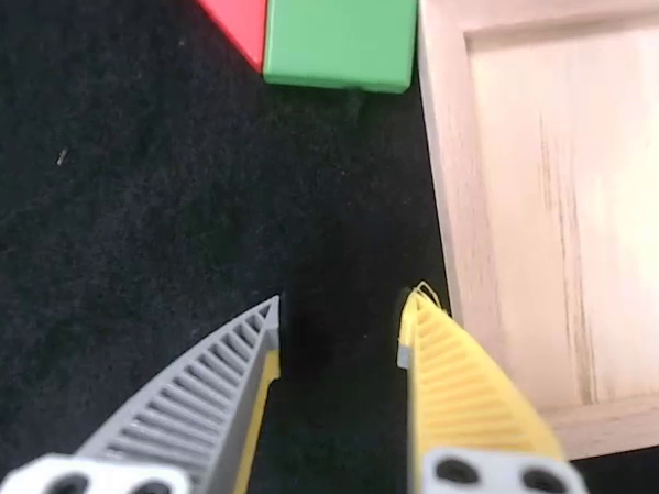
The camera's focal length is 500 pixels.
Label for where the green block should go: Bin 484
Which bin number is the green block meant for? The green block is meant for bin 484.
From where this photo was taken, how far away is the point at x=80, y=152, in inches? 4.7
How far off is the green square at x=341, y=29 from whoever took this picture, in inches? 4.5
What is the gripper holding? The gripper isn't holding anything; its jaws are open and empty.
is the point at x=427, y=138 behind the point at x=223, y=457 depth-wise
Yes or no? Yes
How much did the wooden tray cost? Can't tell from the photo.
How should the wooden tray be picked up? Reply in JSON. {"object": "wooden tray", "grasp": "pinch the raised rim", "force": "gentle", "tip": "keep it level when lifting"}
